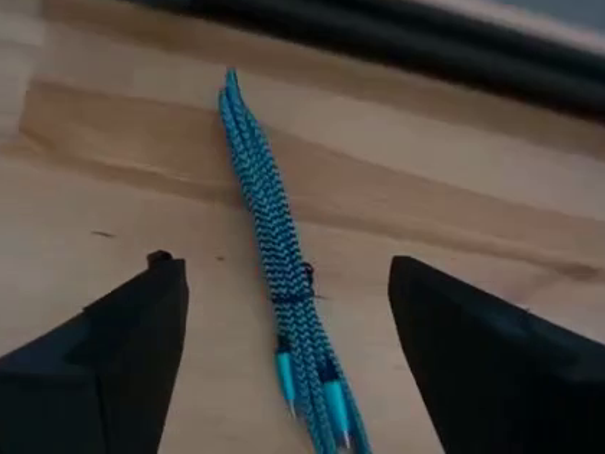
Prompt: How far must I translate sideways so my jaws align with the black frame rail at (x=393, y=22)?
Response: right by 0.039 m

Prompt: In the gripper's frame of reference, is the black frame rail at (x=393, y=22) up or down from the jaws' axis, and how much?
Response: up by 0.058 m

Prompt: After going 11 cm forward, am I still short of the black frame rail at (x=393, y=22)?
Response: no

